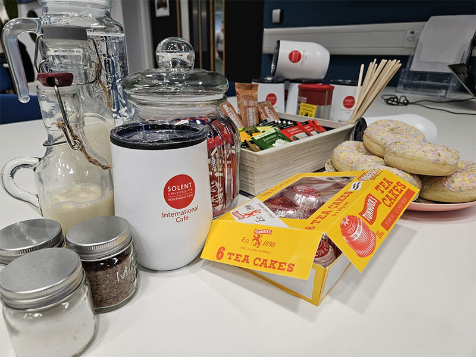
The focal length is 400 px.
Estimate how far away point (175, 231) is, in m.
0.317
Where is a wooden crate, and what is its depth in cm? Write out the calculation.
Position in the image: (290, 157)
Edge pixels: (240, 181), (353, 126)
Size in pixels = sqrt((353 - 240)**2 + (181 - 126)**2) = 126 px
Actual size ~ 15.4 cm
Depth = focal length * actual size / size in pixels = 400 * 15.4 / 126 = 48.9 cm
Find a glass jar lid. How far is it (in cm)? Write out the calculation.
Position in the image: (174, 76)
Edge pixels: (123, 80), (225, 77)
Size in pixels = sqrt((225 - 123)**2 + (80 - 77)**2) = 102 px
Actual size ~ 9.8 cm
Depth = focal length * actual size / size in pixels = 400 * 9.8 / 102 = 38.4 cm
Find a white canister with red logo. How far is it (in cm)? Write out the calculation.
Position in the image: (162, 190)
Edge pixels: (154, 122), (173, 268)
Size in pixels = sqrt((173 - 154)**2 + (268 - 122)**2) = 147 px
Actual size ~ 11.6 cm
Depth = focal length * actual size / size in pixels = 400 * 11.6 / 147 = 31.6 cm
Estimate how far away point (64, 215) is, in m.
0.330
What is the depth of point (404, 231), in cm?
40.5
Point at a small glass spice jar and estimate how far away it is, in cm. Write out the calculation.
Position in the image: (106, 259)
Edge pixels: (94, 217), (119, 306)
Size in pixels = sqrt((119 - 94)**2 + (306 - 217)**2) = 92 px
Actual size ~ 6.7 cm
Depth = focal length * actual size / size in pixels = 400 * 6.7 / 92 = 29.1 cm
